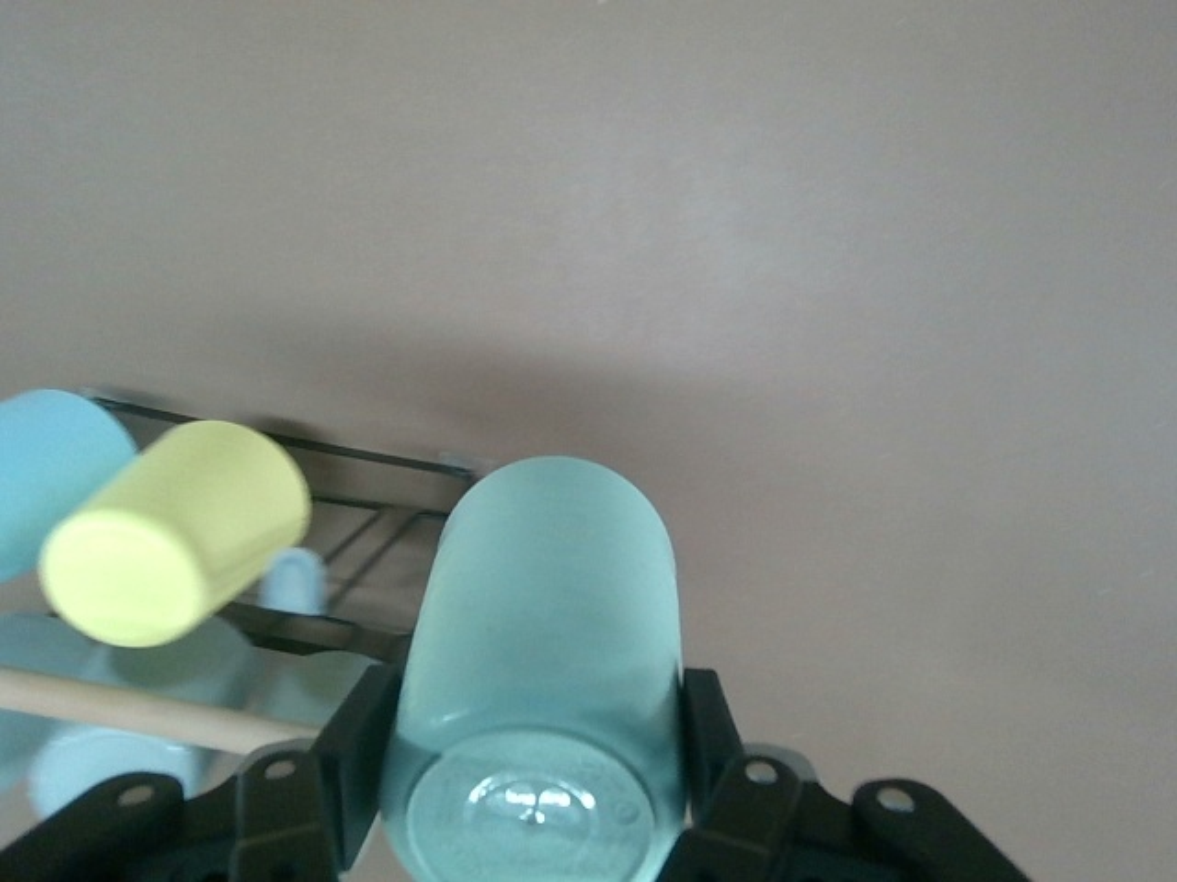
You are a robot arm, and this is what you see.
> Depth comparison between the light blue cup at (534, 767) and the yellow cup at (190, 522): which is farther?
yellow cup
> Let's figure out how wide the yellow cup at (190, 522) is. (Unit: cm) Just the number.
6.4
